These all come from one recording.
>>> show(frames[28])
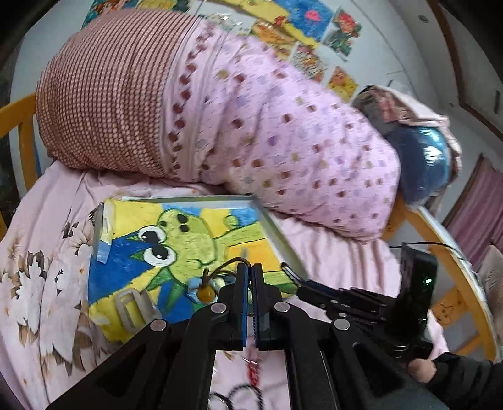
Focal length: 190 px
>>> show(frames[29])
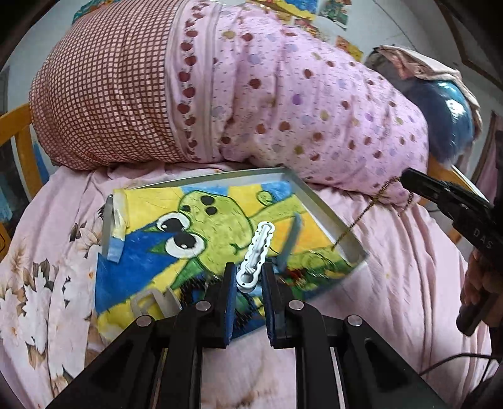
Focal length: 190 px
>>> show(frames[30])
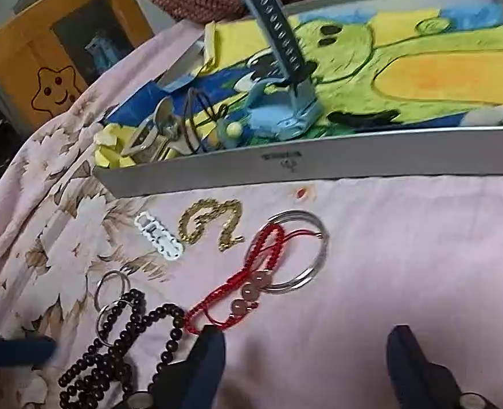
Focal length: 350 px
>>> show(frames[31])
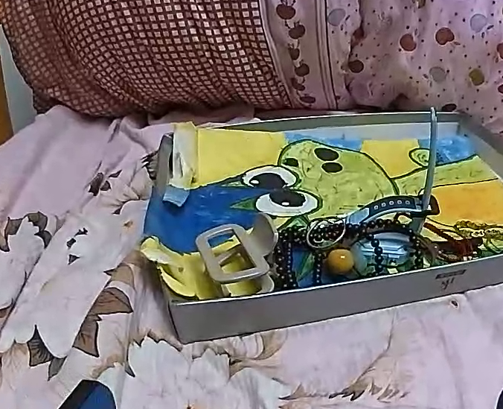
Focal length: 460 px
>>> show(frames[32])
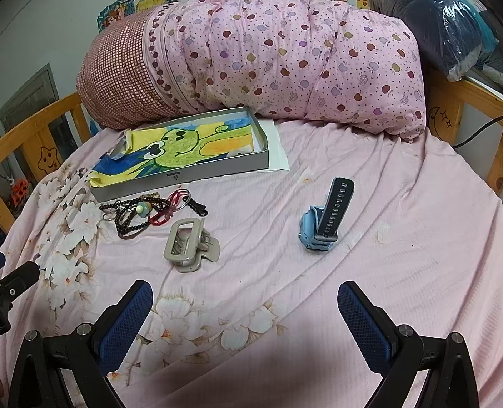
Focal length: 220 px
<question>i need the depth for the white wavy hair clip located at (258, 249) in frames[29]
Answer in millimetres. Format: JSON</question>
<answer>{"answer_mm": 133}</answer>
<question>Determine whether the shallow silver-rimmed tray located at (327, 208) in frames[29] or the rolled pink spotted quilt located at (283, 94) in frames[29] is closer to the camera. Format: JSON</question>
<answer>{"answer": "rolled pink spotted quilt"}</answer>
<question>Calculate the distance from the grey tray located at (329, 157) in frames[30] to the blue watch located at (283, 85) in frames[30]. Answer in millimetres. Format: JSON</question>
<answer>{"answer_mm": 59}</answer>
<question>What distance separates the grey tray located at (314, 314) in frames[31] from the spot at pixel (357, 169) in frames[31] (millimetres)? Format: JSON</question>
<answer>{"answer_mm": 208}</answer>
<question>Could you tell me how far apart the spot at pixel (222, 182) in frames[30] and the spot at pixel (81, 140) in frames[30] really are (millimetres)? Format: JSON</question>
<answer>{"answer_mm": 276}</answer>
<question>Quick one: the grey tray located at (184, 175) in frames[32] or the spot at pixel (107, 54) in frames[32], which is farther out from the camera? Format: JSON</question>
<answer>{"answer": "spot at pixel (107, 54) in frames[32]"}</answer>
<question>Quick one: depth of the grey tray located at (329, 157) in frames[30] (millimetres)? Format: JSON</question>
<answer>{"answer_mm": 180}</answer>
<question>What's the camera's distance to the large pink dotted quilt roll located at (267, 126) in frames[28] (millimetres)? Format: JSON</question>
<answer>{"answer_mm": 322}</answer>
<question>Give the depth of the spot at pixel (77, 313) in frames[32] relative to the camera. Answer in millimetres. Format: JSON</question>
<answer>{"answer_mm": 176}</answer>
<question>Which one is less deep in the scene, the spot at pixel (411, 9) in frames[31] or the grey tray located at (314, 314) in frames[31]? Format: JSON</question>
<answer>{"answer": "grey tray located at (314, 314) in frames[31]"}</answer>
